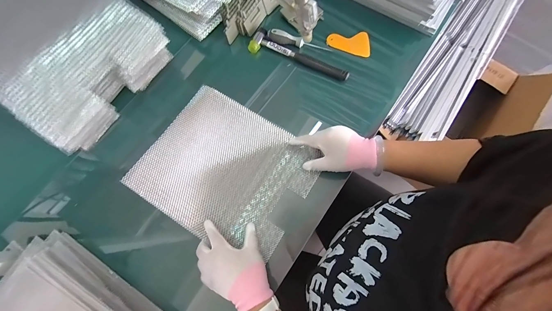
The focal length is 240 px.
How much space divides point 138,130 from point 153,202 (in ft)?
0.792

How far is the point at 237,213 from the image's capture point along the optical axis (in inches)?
19.01

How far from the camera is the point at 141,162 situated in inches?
19.91

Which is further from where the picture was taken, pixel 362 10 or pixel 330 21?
pixel 330 21

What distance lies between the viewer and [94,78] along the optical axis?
442mm

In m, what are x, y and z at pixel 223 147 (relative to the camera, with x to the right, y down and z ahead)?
(-0.114, -0.018, 0.521)

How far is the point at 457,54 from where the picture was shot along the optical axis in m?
0.736

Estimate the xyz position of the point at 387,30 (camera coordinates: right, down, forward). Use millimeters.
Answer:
(290, -324, 630)

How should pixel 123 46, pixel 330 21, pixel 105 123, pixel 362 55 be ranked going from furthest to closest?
pixel 330 21 > pixel 362 55 > pixel 105 123 > pixel 123 46

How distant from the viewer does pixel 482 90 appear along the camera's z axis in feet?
3.146

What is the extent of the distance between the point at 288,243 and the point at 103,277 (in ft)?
1.457

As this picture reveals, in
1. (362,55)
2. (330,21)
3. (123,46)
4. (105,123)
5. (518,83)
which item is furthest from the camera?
(518,83)

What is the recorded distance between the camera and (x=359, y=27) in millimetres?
669

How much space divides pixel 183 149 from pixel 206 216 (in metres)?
0.153

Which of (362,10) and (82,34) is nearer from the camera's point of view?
(82,34)

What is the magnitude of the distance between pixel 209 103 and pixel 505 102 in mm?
1122

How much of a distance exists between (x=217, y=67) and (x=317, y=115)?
1.646 ft

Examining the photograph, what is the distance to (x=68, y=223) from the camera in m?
0.808

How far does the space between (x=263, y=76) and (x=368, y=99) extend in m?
0.444

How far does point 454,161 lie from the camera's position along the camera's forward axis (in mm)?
415

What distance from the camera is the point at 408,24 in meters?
0.587

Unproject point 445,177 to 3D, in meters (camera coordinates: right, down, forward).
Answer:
(0.296, 0.039, 0.423)
